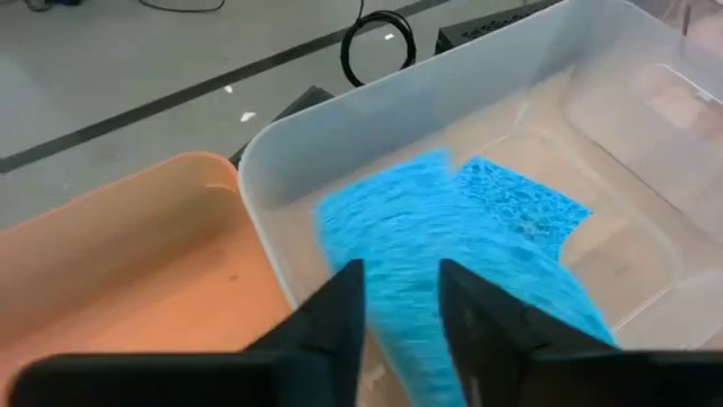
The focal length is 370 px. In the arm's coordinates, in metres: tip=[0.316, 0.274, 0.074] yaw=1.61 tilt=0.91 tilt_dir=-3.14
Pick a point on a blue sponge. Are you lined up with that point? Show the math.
Blue sponge: at (394, 244)
Spot straight below the gripper: (391, 295)
Gap right in the picture ~ 0.002 m
Gap up in the picture ~ 0.019 m
Picture right, in the arm's axes = (cos(yaw), sin(yaw)) = (cos(1.61), sin(1.61)) = (-0.039, 0.999)
Picture up, in the arm's axes = (-sin(yaw), cos(yaw)) = (-0.999, -0.039)
Move = gap right * picture right + gap up * picture up = 0.002 * (-0.039, 0.999) + 0.019 * (-0.999, -0.039) = (-0.019, 0.001) m
New position = tip + move = (0.316, 0.274) + (-0.019, 0.001) = (0.297, 0.275) m
Length of the move = sqrt((-0.019)**2 + 0.001**2) = 0.019 m
Lined up (within 0.02 m)? 0.019 < 0.02, so yes
